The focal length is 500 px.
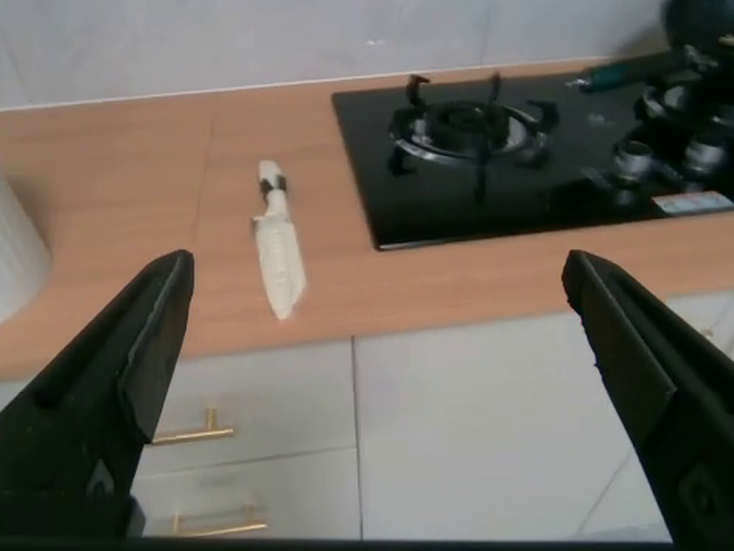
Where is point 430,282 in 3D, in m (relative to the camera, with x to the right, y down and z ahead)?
(0.059, 0.007, 0.475)

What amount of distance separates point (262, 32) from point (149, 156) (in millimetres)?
300

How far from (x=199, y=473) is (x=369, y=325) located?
32.8 centimetres

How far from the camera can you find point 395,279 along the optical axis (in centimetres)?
47.9

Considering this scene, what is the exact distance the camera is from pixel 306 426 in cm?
56.2

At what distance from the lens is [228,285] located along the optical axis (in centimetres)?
47.3

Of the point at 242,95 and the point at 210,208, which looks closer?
the point at 210,208

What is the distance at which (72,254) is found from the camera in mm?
509

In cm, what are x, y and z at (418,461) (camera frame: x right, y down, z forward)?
(7.0, 25.7, 69.2)

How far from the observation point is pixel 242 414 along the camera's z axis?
518 mm

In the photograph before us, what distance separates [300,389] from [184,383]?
11.3cm

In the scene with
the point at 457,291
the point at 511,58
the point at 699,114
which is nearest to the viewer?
the point at 457,291

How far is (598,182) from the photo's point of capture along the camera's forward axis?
1.962ft

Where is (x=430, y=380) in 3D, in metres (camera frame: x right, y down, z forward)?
(0.067, 0.111, 0.534)

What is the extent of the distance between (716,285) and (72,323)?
599 mm

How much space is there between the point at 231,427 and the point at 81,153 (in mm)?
437

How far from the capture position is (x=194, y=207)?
0.57 m

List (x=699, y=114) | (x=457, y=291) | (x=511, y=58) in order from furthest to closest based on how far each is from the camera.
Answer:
(x=511, y=58)
(x=699, y=114)
(x=457, y=291)

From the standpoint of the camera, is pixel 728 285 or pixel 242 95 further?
pixel 242 95

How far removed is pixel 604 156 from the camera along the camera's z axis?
0.64m

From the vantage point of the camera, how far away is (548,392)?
60.0 centimetres

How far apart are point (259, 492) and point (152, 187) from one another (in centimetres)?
42.3

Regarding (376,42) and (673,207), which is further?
(376,42)
